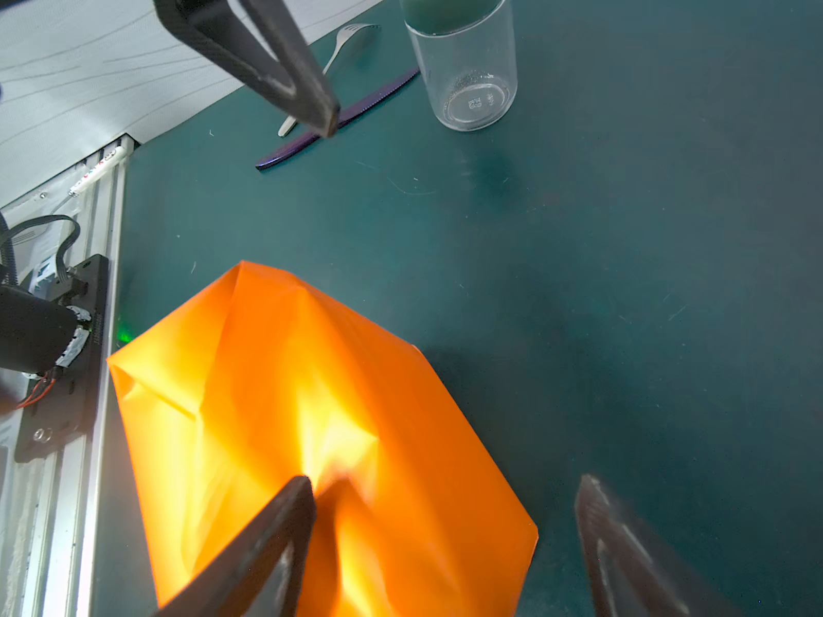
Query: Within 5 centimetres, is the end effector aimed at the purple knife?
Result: no
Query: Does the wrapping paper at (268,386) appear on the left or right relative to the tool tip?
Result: I'm going with left.
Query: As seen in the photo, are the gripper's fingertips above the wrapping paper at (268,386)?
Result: No.
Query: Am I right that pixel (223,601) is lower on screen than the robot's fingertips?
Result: Yes.
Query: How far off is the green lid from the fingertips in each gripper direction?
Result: Roughly 0.8 centimetres left, 14.6 centimetres up and 25.1 centimetres forward.
